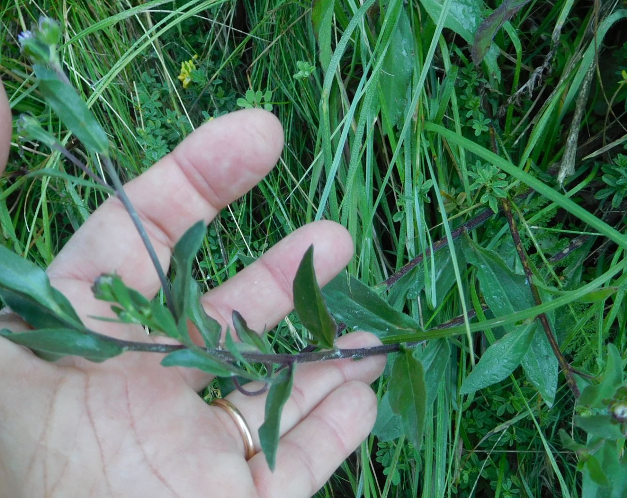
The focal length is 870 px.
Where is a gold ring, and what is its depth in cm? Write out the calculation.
Location: (238, 423)
Edges: (221, 398), (254, 455)
Apparent size = √((254 − 221)² + (455 − 398)²) = 66 px
Physical size ≈ 1.8 cm
Depth = focal length × physical size ÷ apparent size = 870 × 1.8 ÷ 66 = 23.7 cm
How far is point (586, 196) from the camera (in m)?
0.25
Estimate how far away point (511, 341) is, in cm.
22.6
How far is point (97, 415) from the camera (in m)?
0.21
